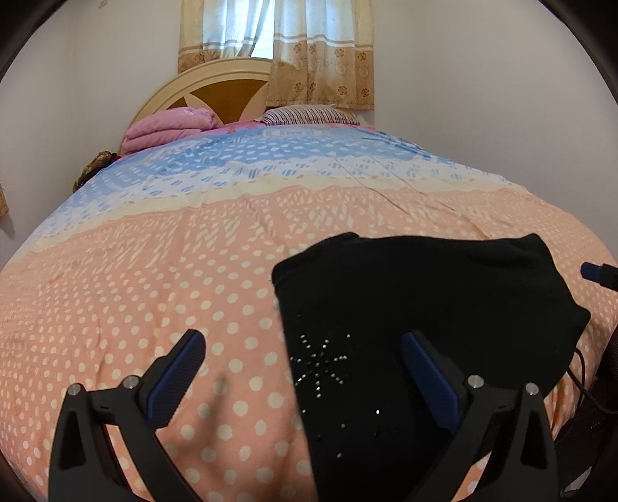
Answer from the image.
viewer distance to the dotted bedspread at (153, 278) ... 228 mm.
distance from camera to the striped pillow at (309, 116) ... 1322 mm.
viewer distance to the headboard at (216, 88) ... 1282 mm.
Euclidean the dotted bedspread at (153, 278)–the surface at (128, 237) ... 148 mm.
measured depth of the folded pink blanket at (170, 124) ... 1054 mm.
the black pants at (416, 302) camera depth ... 147 mm.
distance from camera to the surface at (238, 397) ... 127 mm.
